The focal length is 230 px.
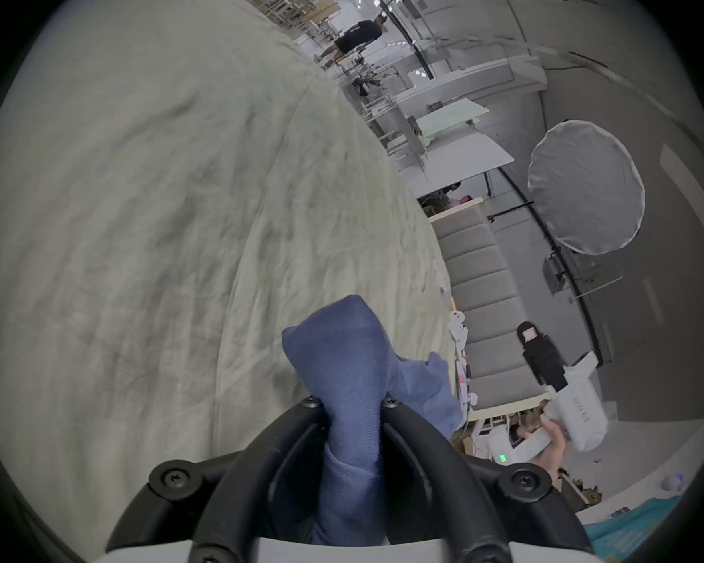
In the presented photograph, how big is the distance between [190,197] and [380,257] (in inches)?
11.99

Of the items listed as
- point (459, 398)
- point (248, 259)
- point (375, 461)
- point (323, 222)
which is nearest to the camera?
point (375, 461)

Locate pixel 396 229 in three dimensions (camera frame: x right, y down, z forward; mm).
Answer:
(111, -130, 550)

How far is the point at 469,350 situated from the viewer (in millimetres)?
943

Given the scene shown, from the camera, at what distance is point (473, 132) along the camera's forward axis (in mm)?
2956

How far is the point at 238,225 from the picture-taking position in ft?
0.481

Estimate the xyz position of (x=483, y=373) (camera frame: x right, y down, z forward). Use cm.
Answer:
(58.8, 40.5, 85.7)

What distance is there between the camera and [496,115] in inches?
179.46

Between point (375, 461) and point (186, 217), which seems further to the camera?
point (186, 217)

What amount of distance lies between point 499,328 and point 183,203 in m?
1.151

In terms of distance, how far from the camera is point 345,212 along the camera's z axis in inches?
12.34

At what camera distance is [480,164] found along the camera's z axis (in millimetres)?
2488

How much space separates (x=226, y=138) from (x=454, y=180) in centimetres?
311.6

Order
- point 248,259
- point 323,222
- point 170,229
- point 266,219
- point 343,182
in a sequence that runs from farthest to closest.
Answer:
point 343,182 > point 323,222 > point 266,219 > point 248,259 > point 170,229

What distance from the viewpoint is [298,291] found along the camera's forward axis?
18.2 cm

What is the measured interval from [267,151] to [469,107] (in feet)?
15.570

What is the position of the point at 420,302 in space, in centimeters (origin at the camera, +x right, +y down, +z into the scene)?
(16.6, 5.1, 53.3)

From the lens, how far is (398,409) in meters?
0.083

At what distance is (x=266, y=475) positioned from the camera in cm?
4.4

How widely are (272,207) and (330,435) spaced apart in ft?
0.577

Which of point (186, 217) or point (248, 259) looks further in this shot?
point (248, 259)

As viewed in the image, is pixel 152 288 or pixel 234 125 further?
pixel 234 125

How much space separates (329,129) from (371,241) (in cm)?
25.3
